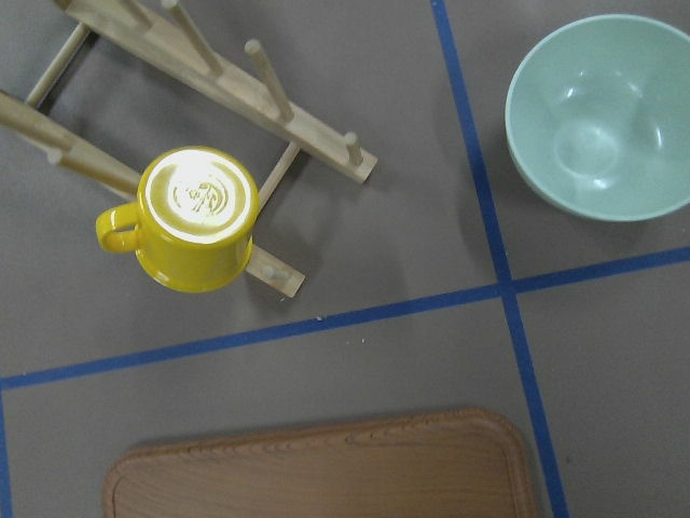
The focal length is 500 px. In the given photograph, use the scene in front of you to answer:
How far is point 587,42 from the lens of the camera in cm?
31.9

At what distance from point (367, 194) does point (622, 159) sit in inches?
6.98

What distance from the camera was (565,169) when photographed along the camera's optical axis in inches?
13.66

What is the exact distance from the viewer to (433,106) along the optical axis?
14.83 inches

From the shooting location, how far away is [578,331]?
347 millimetres

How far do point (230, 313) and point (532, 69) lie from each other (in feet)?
0.881

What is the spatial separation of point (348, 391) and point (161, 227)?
177mm

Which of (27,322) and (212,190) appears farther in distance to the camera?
(27,322)

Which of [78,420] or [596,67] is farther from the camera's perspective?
[78,420]

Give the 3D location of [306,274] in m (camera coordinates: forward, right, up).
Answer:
(0.375, -0.029, -0.010)

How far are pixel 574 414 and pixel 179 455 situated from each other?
0.277m

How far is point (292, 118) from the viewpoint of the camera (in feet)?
1.160

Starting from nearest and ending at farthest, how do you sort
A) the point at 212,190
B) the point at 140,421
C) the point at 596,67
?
the point at 212,190 → the point at 596,67 → the point at 140,421

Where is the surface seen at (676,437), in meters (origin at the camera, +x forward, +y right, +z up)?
(0.332, 0.221, -0.118)

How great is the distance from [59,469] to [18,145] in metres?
0.264

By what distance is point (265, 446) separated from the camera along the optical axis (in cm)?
35.1

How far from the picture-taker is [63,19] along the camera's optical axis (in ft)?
1.368

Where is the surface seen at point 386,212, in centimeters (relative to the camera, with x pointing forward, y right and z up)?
(37.3, 3.1, 3.7)

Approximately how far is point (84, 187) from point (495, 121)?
0.326 metres

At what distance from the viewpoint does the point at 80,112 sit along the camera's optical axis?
411mm

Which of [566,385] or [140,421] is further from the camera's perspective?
[140,421]

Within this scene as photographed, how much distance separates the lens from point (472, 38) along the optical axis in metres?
0.379

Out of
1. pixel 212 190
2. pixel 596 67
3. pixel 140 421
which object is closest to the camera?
pixel 212 190
